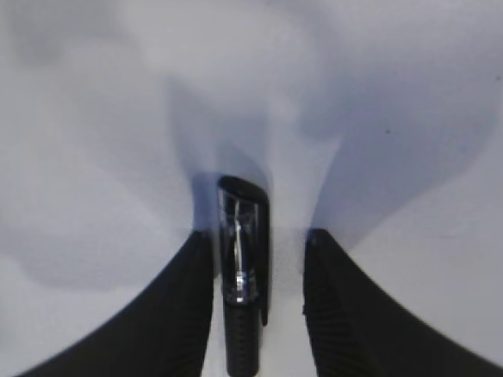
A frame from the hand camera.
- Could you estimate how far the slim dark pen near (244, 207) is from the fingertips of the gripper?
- around 20 millimetres
